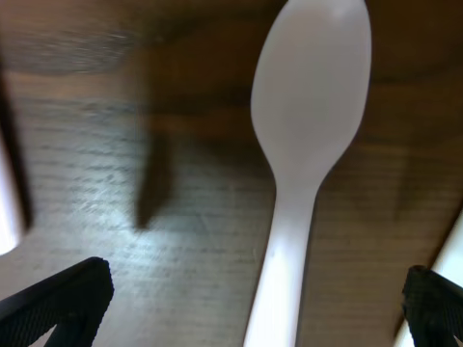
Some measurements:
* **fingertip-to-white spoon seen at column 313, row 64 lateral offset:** 1.7cm to the right.
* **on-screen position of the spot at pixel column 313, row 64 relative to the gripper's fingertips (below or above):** Above.
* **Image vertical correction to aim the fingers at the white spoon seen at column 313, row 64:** Up.
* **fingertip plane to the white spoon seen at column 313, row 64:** 2.5cm.
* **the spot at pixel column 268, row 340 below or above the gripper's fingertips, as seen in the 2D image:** Below.
